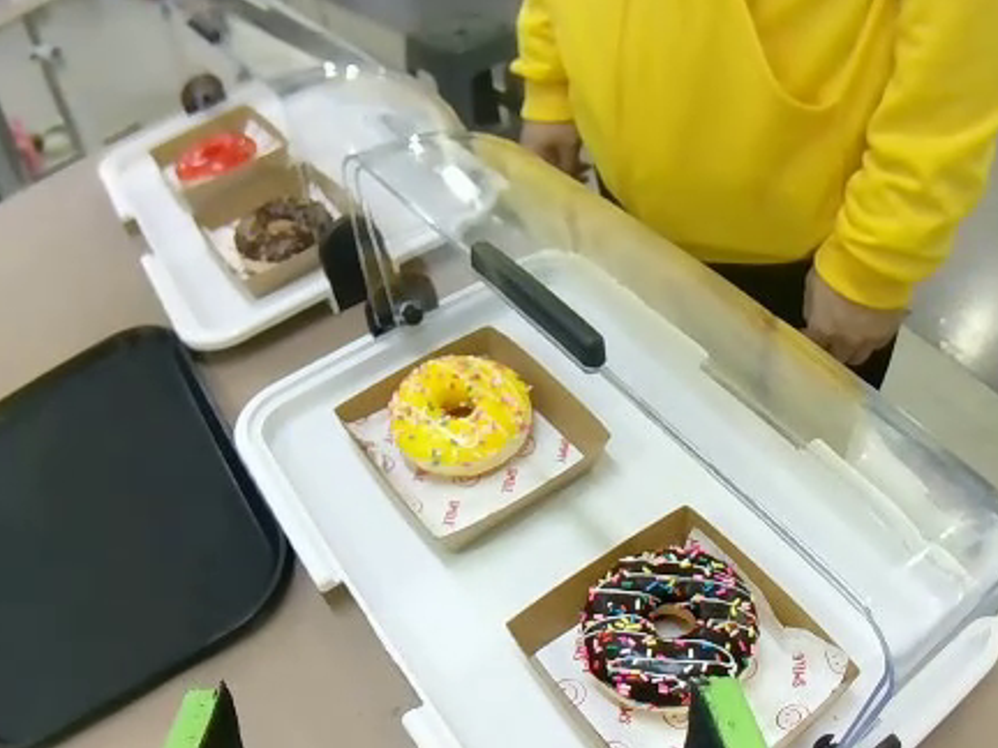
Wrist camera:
Q: i wonder if the yellow donut located at (460, 409) is wider than 20 cm
Answer yes or no.
A: No.
